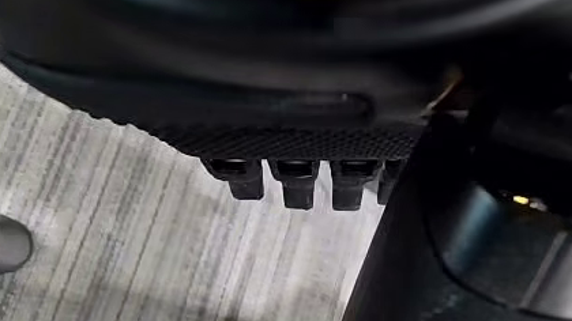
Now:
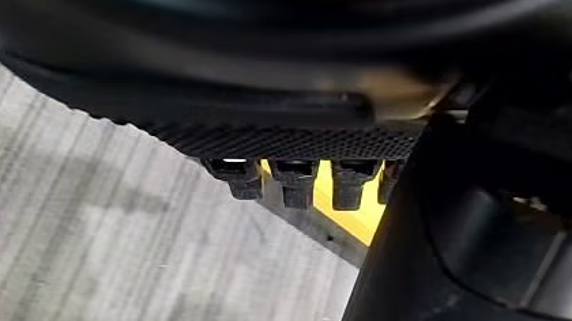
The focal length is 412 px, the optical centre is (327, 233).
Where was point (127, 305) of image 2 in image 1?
[198, 266]
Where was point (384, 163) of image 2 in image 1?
on the gripper
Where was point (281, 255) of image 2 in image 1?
[348, 216]
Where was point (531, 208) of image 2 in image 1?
on the gripper
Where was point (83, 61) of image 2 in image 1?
on the gripper
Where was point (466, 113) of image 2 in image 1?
on the gripper
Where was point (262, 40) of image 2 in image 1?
on the gripper
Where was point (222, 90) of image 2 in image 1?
on the gripper
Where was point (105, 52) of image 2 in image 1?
on the gripper
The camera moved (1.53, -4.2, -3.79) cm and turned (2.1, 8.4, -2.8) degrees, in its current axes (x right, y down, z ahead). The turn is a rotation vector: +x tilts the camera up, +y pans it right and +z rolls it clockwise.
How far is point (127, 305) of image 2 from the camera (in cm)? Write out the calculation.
Match in image 1: (198, 266)
Lens distortion: small
With the camera's turn undone = (198, 266) rotated by (-2.1, -8.4, 2.8) degrees = (125, 275)
Disparity in y = 275 - 305 = -30 px
Pixels from centre = 275 - 233 = 42 px
Depth = (focal length * move down - pixels from centre * move ahead) / disparity = (412 * (-4.2) - 42 * (-3.79)) / (-30) = (-1730.4 - (-159.18)) / (-30) = -1571.22 / (-30) = 52.4 cm
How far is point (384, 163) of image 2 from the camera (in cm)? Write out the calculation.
Match in image 1: it moves with the camera, so can't triangulate
Depth by eye ≈ 13.9 cm
